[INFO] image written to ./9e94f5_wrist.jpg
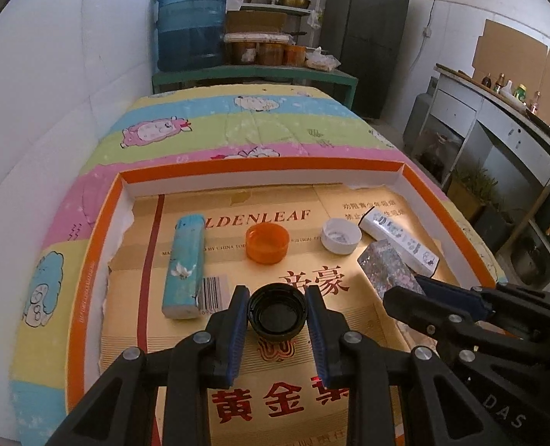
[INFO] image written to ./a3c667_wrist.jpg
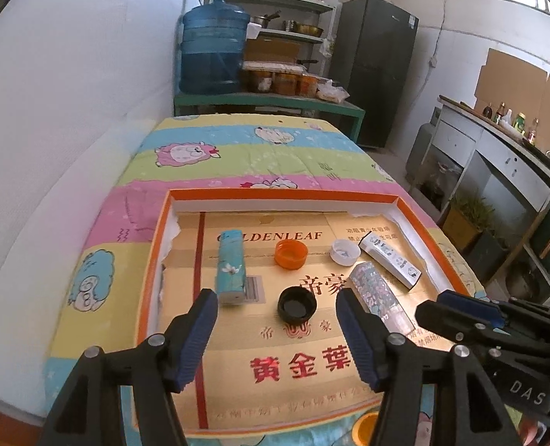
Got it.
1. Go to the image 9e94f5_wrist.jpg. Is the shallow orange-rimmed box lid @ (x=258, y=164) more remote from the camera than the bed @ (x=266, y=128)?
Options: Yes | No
No
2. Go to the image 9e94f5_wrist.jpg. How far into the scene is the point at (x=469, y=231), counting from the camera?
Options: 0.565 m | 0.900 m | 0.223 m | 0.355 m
0.223 m
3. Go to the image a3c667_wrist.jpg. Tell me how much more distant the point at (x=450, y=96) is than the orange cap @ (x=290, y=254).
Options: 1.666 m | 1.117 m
1.117 m
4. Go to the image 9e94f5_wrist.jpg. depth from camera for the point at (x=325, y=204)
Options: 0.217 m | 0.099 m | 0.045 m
0.217 m
